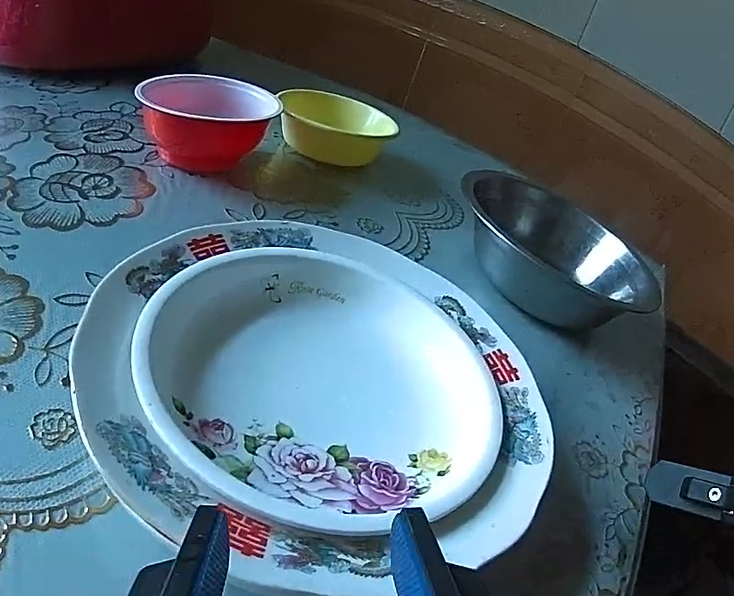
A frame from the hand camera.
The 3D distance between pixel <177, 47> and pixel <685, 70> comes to 42 inches.
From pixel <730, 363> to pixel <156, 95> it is 56 inches.
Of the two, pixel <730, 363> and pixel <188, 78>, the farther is pixel <730, 363>.
